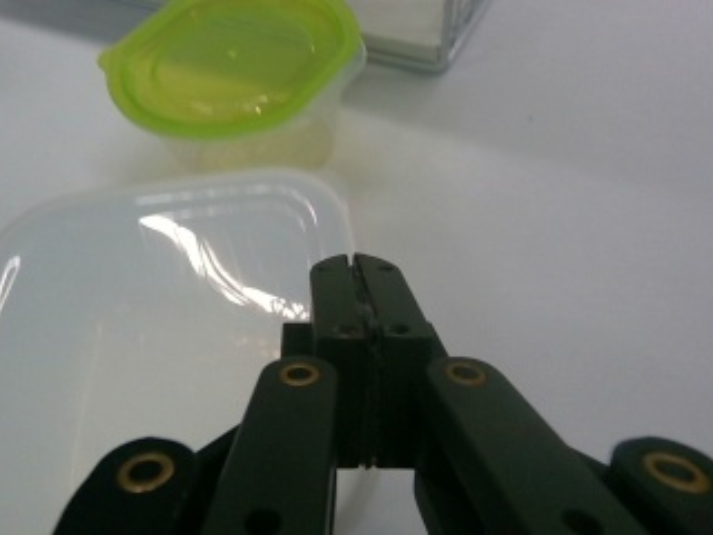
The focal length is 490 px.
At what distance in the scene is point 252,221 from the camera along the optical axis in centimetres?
20.8

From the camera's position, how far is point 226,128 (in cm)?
17.8

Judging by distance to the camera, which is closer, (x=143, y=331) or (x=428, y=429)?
(x=428, y=429)

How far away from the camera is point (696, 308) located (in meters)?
0.196

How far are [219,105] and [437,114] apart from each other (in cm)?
11.7

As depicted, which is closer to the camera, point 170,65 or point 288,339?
point 288,339

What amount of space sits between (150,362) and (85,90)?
7.98 inches

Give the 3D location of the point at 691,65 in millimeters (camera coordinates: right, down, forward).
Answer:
(168, -102, 260)

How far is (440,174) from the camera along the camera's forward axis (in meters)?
0.237

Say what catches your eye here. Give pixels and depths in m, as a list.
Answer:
- lime-green lid [235, 61]: 0.210 m
- translucent lid [139, 324]: 0.201 m

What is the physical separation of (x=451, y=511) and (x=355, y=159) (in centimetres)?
20.1

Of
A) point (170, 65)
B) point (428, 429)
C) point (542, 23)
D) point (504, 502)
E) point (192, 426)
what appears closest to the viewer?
point (504, 502)

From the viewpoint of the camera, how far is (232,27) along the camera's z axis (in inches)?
8.63

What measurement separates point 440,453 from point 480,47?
0.869 ft

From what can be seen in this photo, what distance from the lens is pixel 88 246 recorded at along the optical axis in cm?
21.2

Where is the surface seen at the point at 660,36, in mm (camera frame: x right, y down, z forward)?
(160, -123, 272)

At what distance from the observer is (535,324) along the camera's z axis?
19.6 cm

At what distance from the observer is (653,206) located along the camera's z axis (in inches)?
8.67
